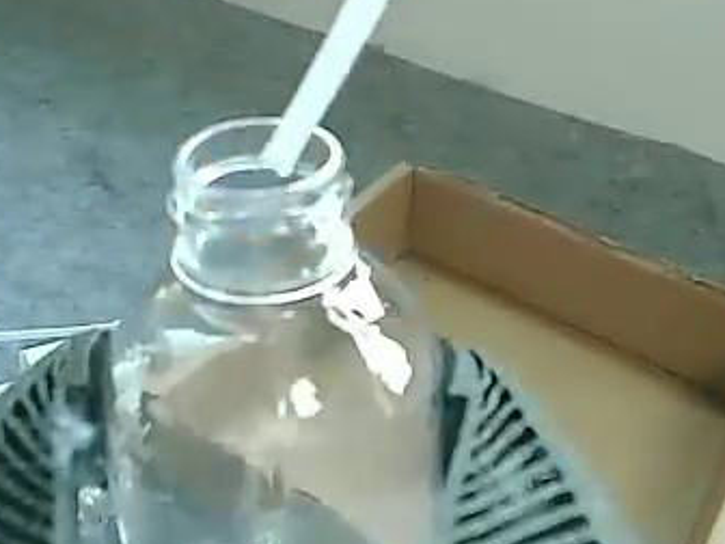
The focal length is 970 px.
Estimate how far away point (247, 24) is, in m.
0.56
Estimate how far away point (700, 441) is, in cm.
32.4
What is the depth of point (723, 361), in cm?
33.5
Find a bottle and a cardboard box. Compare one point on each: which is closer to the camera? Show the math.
Bottle: at (277, 480), depth ~ 10.8 cm
Cardboard box: at (661, 372), depth ~ 34.9 cm
Depths: 10.8 < 34.9
Closer to the camera: bottle
